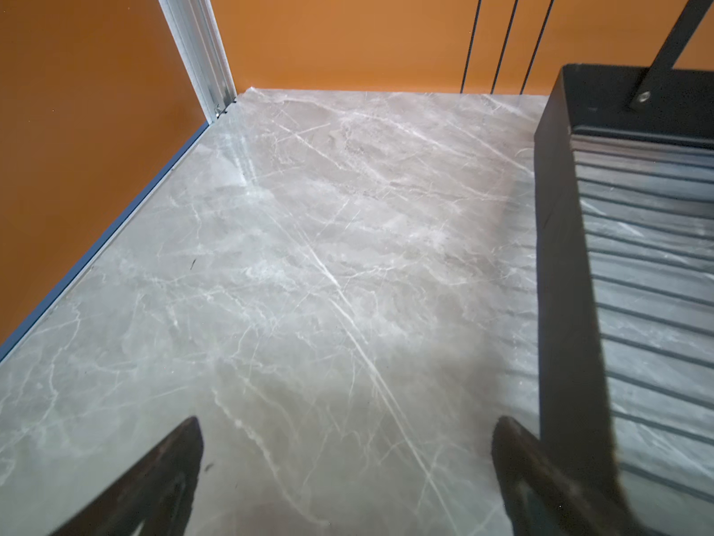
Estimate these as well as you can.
(1) Between the surface at (x=324, y=232) and the surface at (x=250, y=517), which is further from where the shot was taken?
Solution: the surface at (x=324, y=232)
(2) checking depth order, the surface at (x=408, y=35) or the surface at (x=160, y=485) nearer the camera?
Solution: the surface at (x=160, y=485)
(3) Please report the distance between the lens and the surface at (x=195, y=291). A rough figure will do.
Solution: about 198 mm
